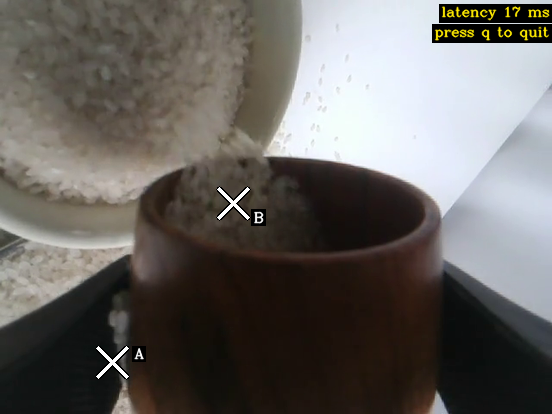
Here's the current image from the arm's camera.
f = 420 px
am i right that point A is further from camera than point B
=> no
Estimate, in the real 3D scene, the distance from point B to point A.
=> 5.0 centimetres
